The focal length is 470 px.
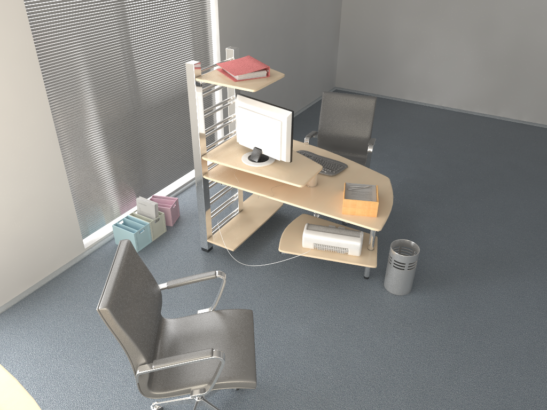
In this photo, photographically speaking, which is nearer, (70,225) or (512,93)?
(70,225)

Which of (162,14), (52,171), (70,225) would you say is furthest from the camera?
(162,14)

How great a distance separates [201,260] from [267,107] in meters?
1.40

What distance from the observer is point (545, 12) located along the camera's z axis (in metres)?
5.82

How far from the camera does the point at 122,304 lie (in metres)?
2.06

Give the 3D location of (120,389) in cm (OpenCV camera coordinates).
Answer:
(-91, 110, 281)

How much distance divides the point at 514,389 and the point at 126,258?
2389mm

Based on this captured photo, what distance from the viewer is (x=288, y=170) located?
3.32 metres

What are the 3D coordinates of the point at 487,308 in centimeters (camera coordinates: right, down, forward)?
(155, 75, 344)

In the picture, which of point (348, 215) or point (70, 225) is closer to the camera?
point (348, 215)

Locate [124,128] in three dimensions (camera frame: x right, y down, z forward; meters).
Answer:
(-1.26, -0.64, 4.00)

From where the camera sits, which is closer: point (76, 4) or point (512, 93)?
point (76, 4)

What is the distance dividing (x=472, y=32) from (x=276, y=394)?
18.3 feet

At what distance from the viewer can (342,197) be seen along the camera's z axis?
3.32m

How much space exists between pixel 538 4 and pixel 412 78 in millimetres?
1784

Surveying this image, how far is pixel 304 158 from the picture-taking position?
3474 millimetres

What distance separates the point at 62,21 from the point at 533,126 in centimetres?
588

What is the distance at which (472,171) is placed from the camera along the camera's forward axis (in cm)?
527

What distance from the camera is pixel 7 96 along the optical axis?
297 centimetres

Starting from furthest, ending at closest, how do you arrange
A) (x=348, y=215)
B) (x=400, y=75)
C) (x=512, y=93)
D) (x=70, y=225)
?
1. (x=400, y=75)
2. (x=512, y=93)
3. (x=70, y=225)
4. (x=348, y=215)

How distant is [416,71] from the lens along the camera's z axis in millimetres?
6918

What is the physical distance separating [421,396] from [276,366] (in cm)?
88

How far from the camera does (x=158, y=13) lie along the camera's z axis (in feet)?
13.1
